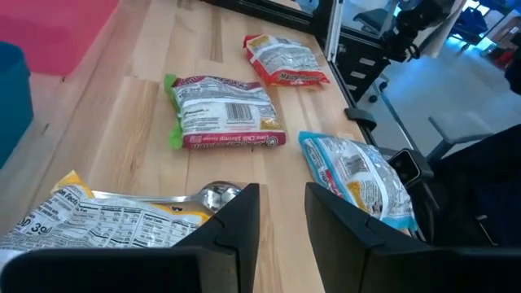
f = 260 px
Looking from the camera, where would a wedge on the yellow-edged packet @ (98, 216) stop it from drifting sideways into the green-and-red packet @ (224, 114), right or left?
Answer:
right
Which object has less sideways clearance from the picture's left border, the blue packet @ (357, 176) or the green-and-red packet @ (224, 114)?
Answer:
the green-and-red packet
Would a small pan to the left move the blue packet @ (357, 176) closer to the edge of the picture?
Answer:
yes
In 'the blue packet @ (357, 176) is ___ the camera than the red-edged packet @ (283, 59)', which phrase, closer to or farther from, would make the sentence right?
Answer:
closer to
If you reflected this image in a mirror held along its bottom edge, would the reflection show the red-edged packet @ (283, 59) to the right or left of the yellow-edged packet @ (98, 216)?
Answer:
right
